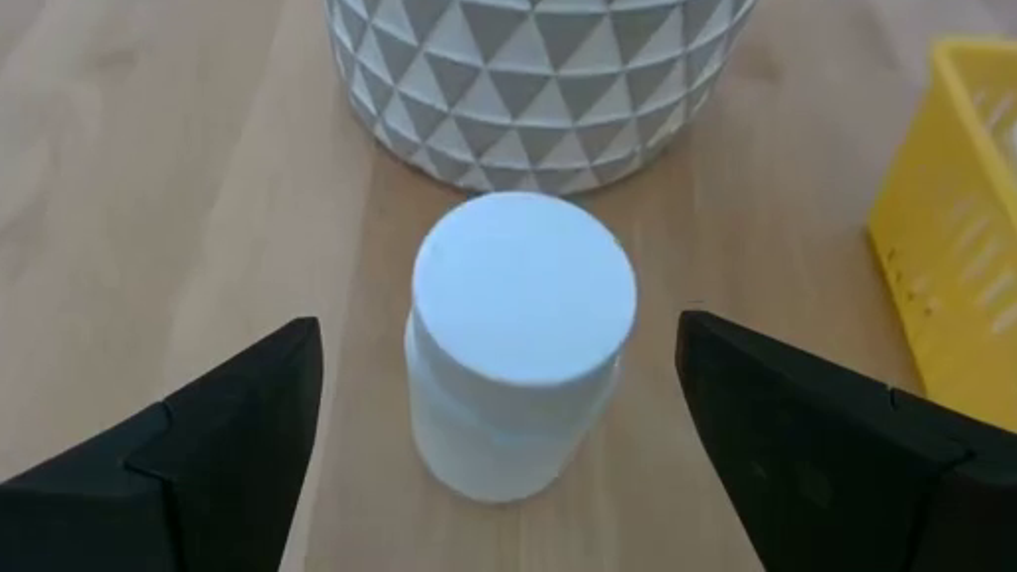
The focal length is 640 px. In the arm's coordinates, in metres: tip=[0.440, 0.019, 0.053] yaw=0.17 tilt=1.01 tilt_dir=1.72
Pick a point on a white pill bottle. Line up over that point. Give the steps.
White pill bottle: pixel (521, 345)
Spot straight below the gripper: (495, 333)
Offset right in the picture ≈ 0.003 m
Offset up in the picture ≈ -0.008 m
Picture right, in the arm's axes = (cos(yaw), sin(yaw)) = (cos(0.17), sin(0.17)) = (0.986, 0.169)
Picture up, in the arm's axes = (-sin(yaw), cos(yaw)) = (-0.169, 0.986)
Move = offset right * picture right + offset up * picture up = 0.003 * (0.986, 0.169) + (-0.008) * (-0.169, 0.986) = (0.004, -0.007) m
Goal = tip + move = (0.440, 0.019) + (0.004, -0.007) = (0.444, 0.012) m
Distance to move = sqrt(0.004^2 + (-0.007)^2) = 0.008 m
Lined up before moving (within 0.02 m)? 0.008 < 0.02, so yes
